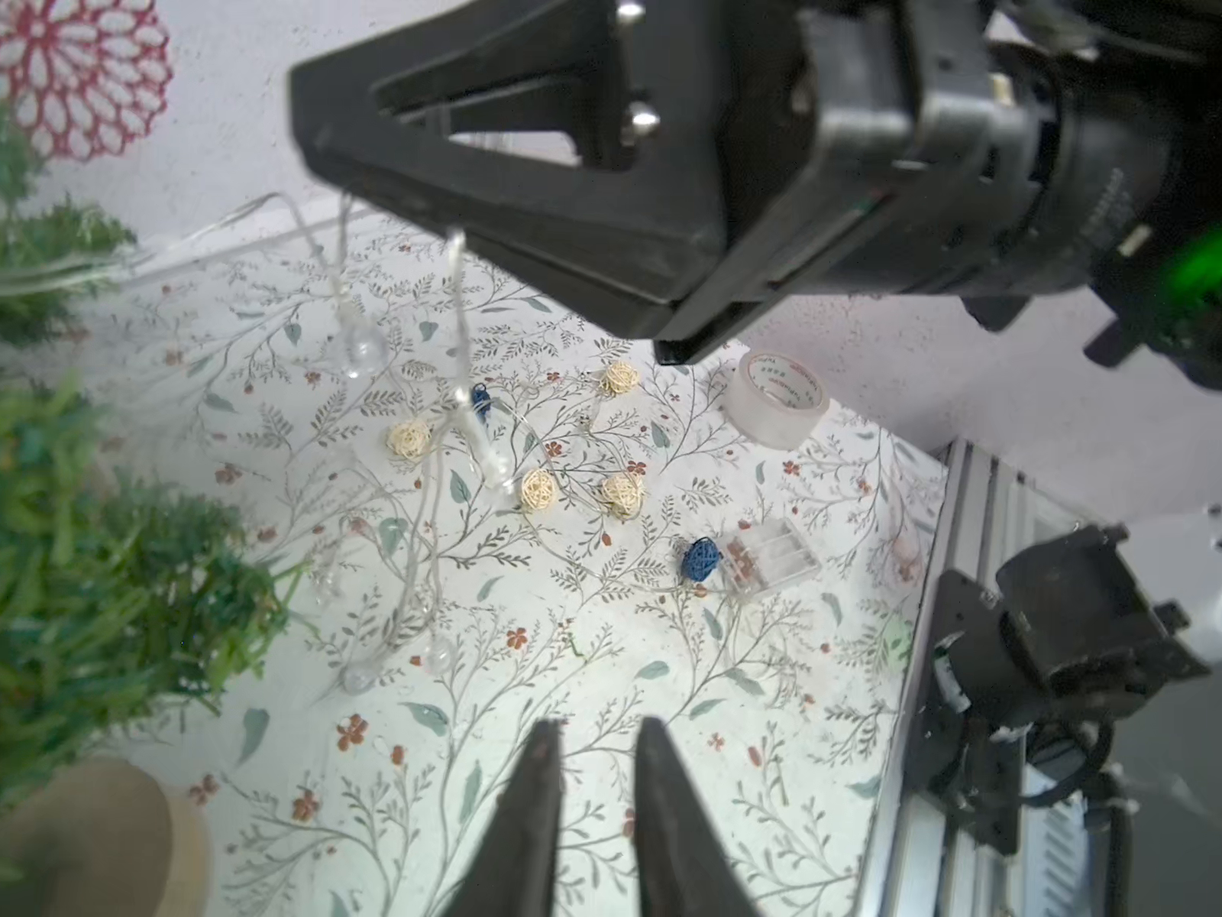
The breadth of the tape roll at <785, 412> is about 9.2 cm.
